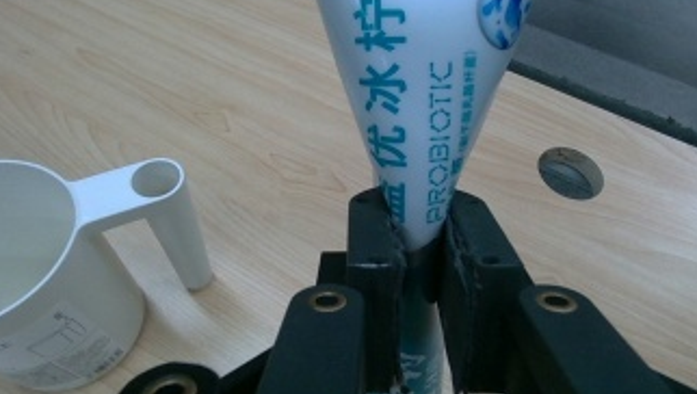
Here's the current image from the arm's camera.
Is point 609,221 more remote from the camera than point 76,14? no
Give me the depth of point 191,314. approx. 10.5 inches
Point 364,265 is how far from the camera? approx. 3.0 inches
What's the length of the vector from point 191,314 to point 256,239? approx. 2.3 inches
